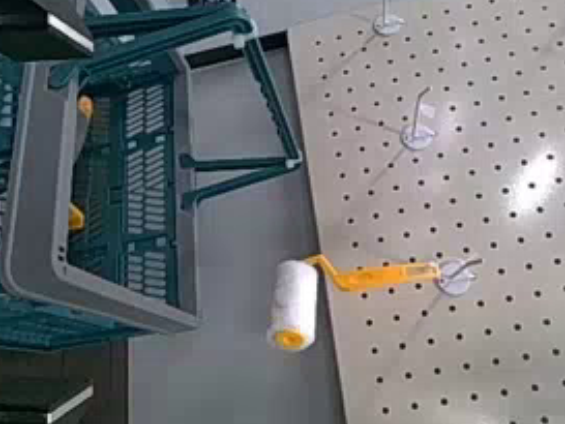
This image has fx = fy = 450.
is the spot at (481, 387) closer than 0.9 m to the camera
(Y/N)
Y.
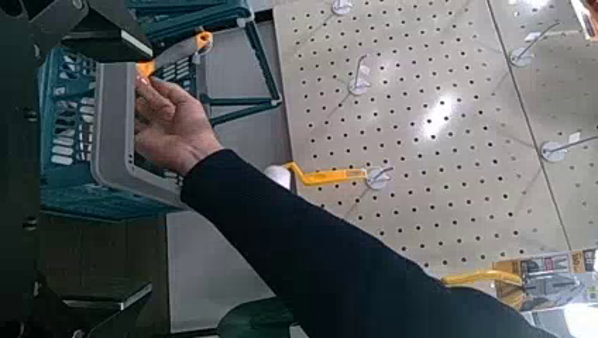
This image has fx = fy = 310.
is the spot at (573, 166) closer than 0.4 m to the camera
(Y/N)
N.
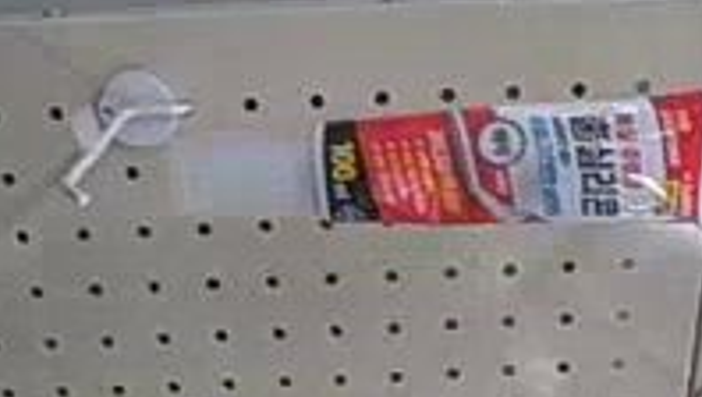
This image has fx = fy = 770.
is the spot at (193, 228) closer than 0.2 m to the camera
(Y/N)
N.
